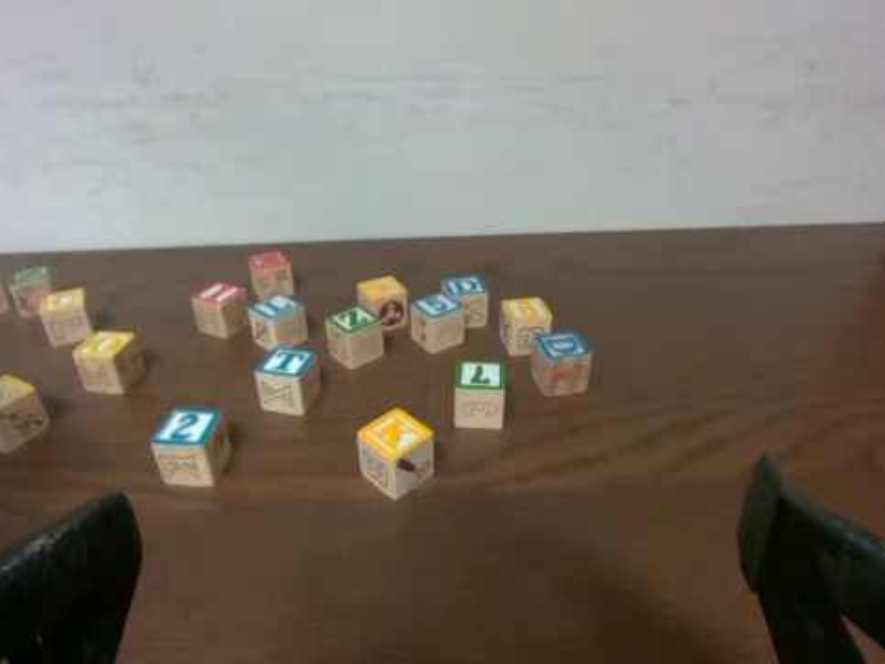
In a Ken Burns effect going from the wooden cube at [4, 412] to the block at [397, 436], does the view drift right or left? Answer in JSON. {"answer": "right"}
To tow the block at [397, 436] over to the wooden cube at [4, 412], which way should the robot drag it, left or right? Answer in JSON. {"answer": "left"}
